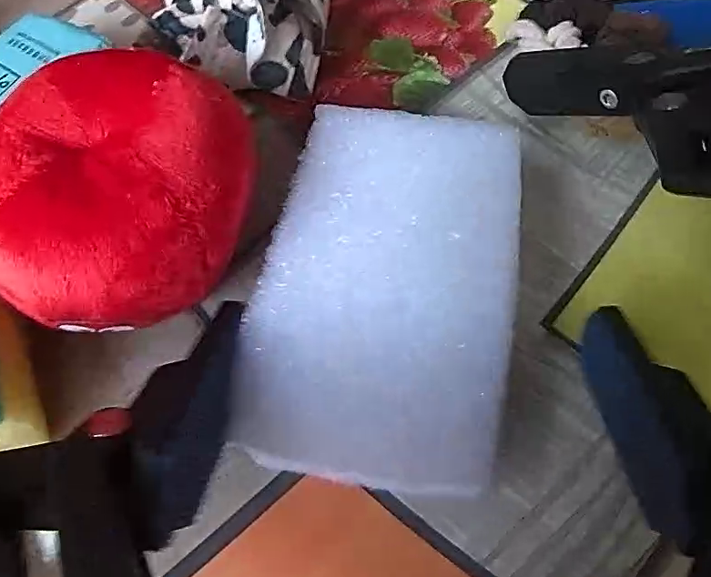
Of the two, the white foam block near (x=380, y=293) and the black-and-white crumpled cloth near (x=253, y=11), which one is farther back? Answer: Of the two, the white foam block near (x=380, y=293) and the black-and-white crumpled cloth near (x=253, y=11), the farther is the black-and-white crumpled cloth.
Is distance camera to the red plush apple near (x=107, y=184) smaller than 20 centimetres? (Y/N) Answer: Y
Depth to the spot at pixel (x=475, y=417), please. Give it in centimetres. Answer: Relative to the camera, the spot at pixel (x=475, y=417) sits at a depth of 10.1 centimetres.
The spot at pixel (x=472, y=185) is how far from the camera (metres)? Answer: The estimated depth of the spot at pixel (x=472, y=185) from the camera is 0.125 metres.
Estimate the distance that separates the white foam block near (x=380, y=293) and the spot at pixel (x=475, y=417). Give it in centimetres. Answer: The spot at pixel (x=475, y=417) lies at a distance from the white foam block near (x=380, y=293) of about 3.1 centimetres.
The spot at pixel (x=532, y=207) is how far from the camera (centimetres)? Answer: The distance from the camera to the spot at pixel (x=532, y=207) is 14.6 centimetres.
